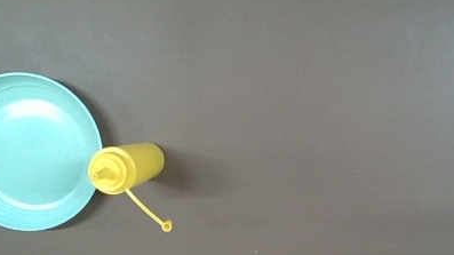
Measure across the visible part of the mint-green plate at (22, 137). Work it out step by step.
Actual span ≈ 19.8 cm
Opposite edges: (9, 228), (33, 74)
Apparent span = √((33 - 9)² + (228 - 74)²) = 156 px
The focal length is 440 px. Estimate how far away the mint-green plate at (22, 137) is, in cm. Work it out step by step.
Distance from the camera = focal length × actual span / apparent span = 440 × 19.8 / 156 = 55.8 cm
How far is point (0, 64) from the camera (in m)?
0.559
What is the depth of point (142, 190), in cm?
57.9
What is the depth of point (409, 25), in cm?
55.2
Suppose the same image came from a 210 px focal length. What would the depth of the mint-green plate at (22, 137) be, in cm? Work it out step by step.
Distance from the camera = focal length × actual span / apparent span = 210 × 19.8 / 156 = 26.7 cm
